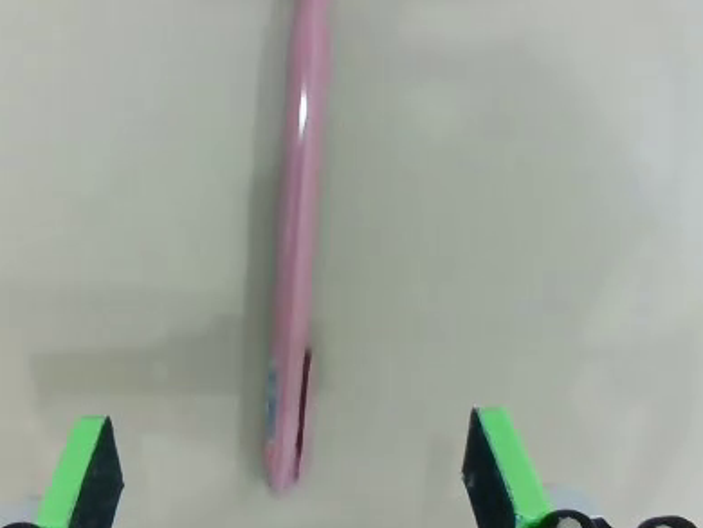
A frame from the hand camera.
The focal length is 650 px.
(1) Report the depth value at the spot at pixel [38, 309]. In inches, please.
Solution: That's 6.2 inches.
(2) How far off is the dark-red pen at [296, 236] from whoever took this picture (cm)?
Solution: About 16.2 centimetres from the camera.
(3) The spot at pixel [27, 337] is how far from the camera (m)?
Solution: That's 0.160 metres.
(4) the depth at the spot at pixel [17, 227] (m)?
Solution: Somewhere near 0.150 metres.
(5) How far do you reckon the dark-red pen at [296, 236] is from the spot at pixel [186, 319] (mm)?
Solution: Roughly 37 millimetres.
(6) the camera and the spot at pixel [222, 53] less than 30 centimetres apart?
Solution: yep
